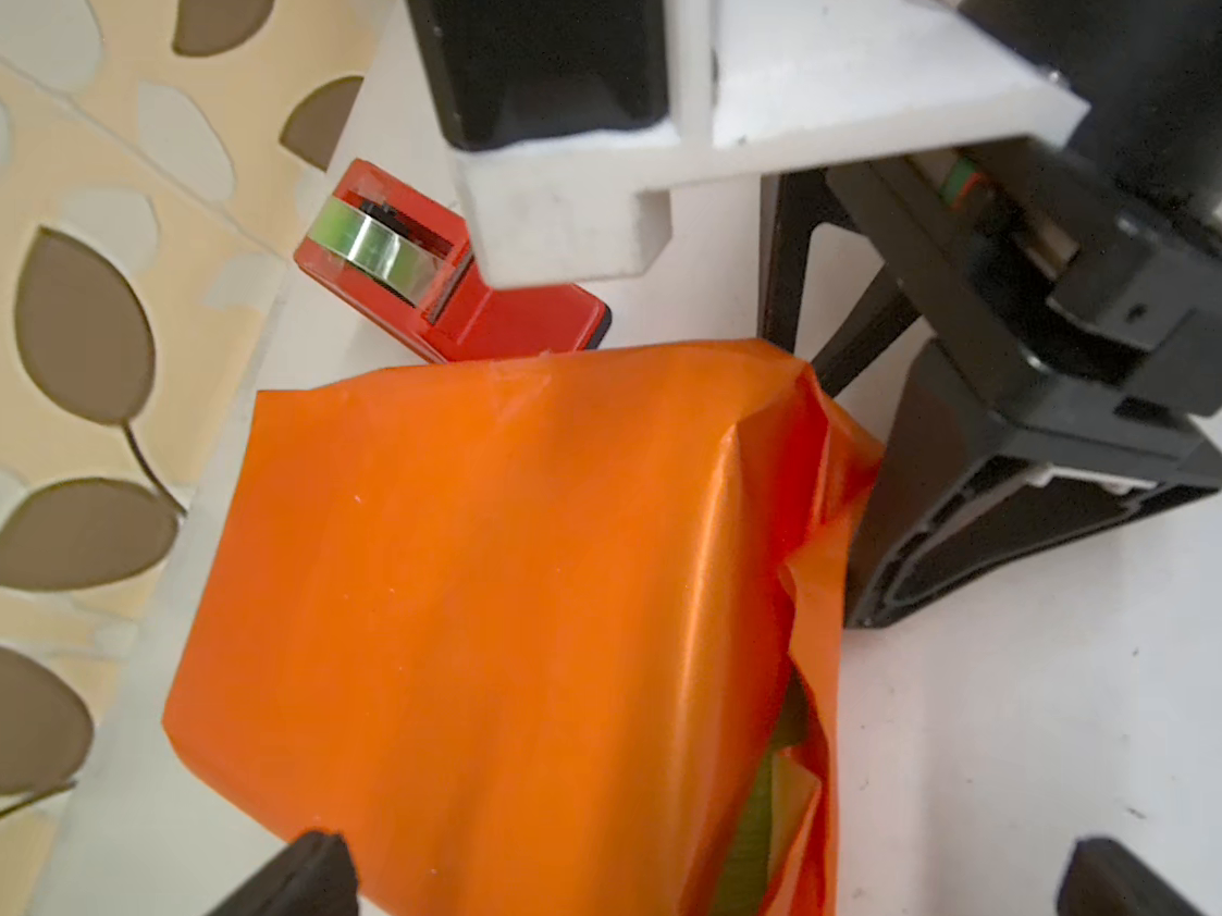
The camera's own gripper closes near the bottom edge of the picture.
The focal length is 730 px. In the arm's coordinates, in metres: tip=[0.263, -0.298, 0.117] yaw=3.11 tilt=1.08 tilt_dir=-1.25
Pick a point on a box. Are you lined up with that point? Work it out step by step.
Box: at (757, 834)
Going straight down, the gripper lands at: (949, 894)
Offset right in the image ≈ -0.025 m
Offset up in the image ≈ 0.010 m
Image right, in the arm's axes = (cos(yaw), sin(yaw)) = (cos(3.11), sin(3.11)) = (-1.000, 0.032)
Image up, in the arm's axes = (-sin(yaw), cos(yaw)) = (-0.032, -1.000)
Move = offset right * image right + offset up * image up = -0.025 * (-1.000, 0.032) + 0.010 * (-0.032, -1.000) = (0.025, -0.011) m
Target = tip + move = (0.263, -0.298) + (0.025, -0.011) = (0.288, -0.309) m
Length of the move = sqrt(0.025^2 + (-0.011)^2) = 0.027 m
Lined up (within 0.02 m)? 0.027 >= 0.02, so no
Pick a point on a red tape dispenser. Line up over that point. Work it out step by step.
Red tape dispenser: at (447, 280)
Going straight down, the gripper lands at: (949, 894)
Offset right in the image ≈ -0.130 m
Offset up in the image ≈ 0.186 m
Image right, in the arm's axes = (cos(yaw), sin(yaw)) = (cos(3.11), sin(3.11)) = (-1.000, 0.032)
Image up, in the arm's axes = (-sin(yaw), cos(yaw)) = (-0.032, -1.000)
Move = offset right * image right + offset up * image up = -0.130 * (-1.000, 0.032) + 0.186 * (-0.032, -1.000) = (0.124, -0.190) m
Target = tip + move = (0.263, -0.298) + (0.124, -0.190) = (0.387, -0.488) m
Length of the move = sqrt(0.124^2 + (-0.190)^2) = 0.227 m
Lined up already (within 0.02 m)? 0.227 >= 0.02, so no
